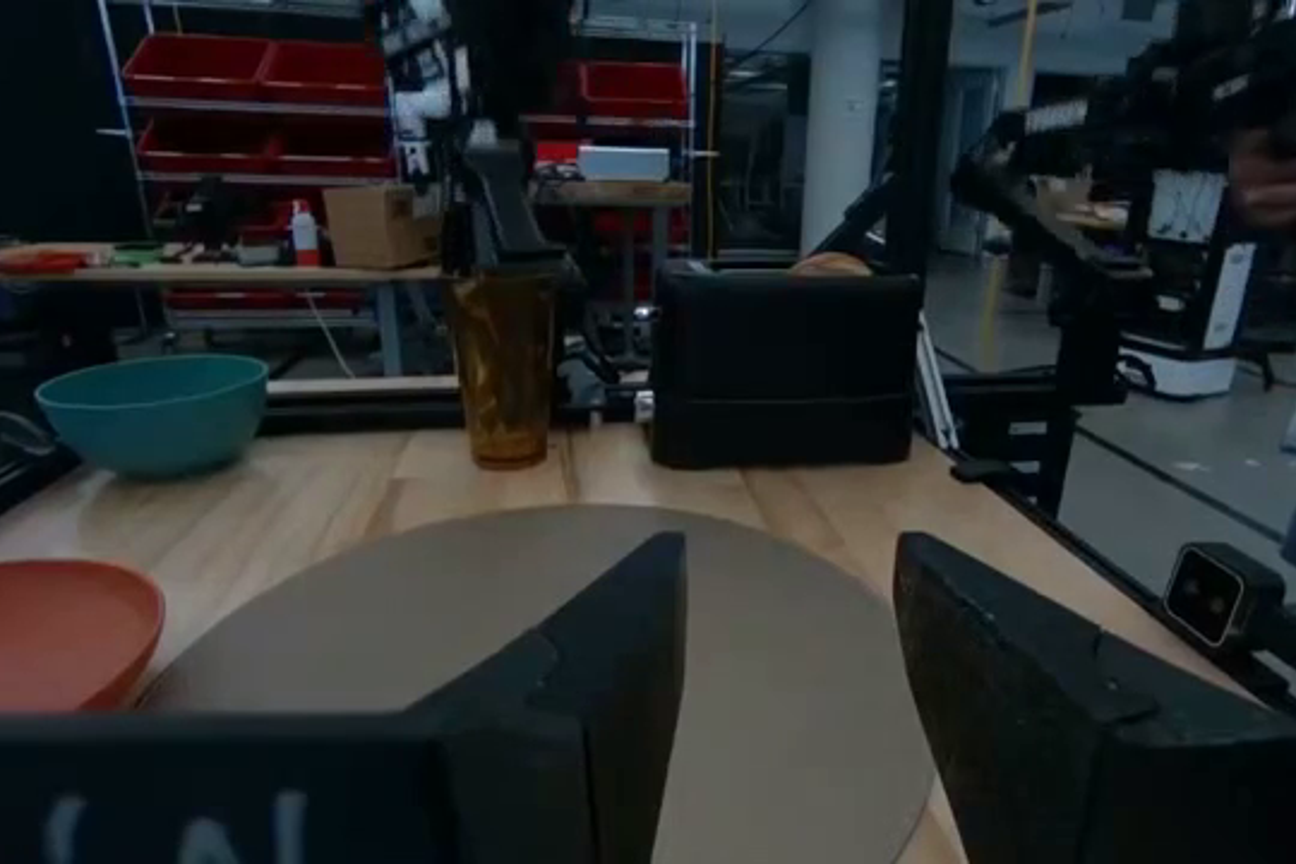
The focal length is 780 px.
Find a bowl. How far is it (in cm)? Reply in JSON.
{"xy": [157, 418], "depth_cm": 57.4}
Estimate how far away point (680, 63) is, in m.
4.755
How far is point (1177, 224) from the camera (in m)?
4.082
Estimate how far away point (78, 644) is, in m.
0.382
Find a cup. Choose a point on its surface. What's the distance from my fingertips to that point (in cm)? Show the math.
Where the fingertips would meet: at (806, 575), depth ~ 11.0 cm
Cup: at (498, 301), depth ~ 60.1 cm
Forward = object depth - fingertip depth = 60.1 - 11.0 = 49.1 cm
Right of the fingertips ~ -19.3 cm
Down from the fingertips ~ -12.6 cm
Total distance = sqrt(forward**2 + right**2 + down**2) = sqrt(49.1**2 + (-19.3)**2 + (-12.6)**2) = 54.2 cm
